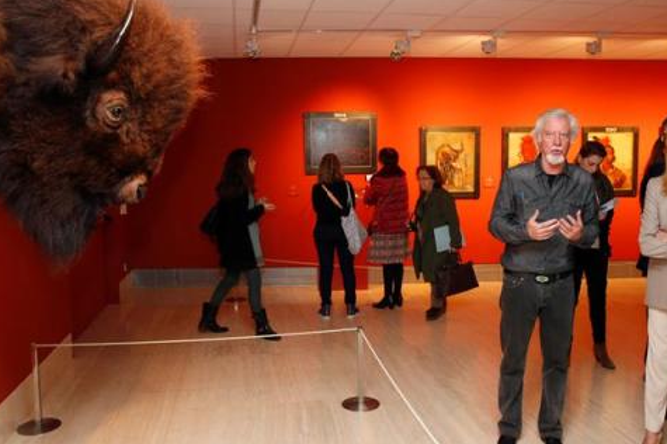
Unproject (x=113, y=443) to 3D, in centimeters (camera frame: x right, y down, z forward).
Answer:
(-151, 151, 398)

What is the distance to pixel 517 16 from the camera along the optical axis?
6.51m

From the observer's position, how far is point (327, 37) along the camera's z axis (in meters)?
7.55

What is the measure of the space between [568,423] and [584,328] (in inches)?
103

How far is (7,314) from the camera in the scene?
13.5ft

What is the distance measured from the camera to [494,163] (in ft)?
30.7

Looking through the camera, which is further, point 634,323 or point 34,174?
point 634,323

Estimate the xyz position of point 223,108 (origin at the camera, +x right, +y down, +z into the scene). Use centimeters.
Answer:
(-173, -180, 903)

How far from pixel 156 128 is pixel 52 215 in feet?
0.80

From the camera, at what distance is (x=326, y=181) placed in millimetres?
6823

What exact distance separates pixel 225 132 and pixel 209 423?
5.66m

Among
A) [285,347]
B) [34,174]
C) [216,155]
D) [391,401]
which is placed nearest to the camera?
[34,174]

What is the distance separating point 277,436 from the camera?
4045 millimetres

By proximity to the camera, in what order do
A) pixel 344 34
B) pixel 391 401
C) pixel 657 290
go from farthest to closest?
1. pixel 344 34
2. pixel 391 401
3. pixel 657 290

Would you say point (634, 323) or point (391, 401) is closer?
point (391, 401)

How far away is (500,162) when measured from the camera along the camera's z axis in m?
9.35

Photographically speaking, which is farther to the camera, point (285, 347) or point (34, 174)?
point (285, 347)

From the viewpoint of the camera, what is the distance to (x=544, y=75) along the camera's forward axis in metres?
9.30

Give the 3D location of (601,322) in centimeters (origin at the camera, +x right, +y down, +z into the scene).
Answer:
(246, 92, 521)

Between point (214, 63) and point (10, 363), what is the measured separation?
590 centimetres

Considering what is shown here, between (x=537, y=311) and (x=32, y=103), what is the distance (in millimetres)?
3216

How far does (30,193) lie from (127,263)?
8440 mm

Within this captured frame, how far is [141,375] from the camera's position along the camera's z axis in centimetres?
526
